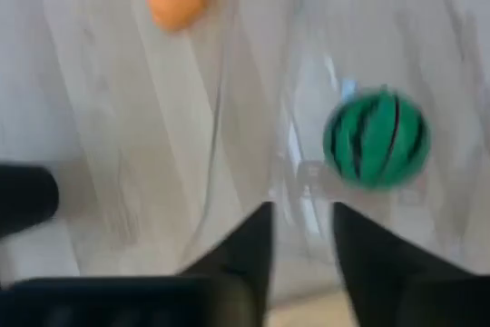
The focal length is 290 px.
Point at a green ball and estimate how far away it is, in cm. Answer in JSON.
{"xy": [377, 142], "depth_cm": 16.9}
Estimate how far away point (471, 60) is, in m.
0.200
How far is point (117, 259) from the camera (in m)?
0.286
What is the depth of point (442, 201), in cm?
21.0
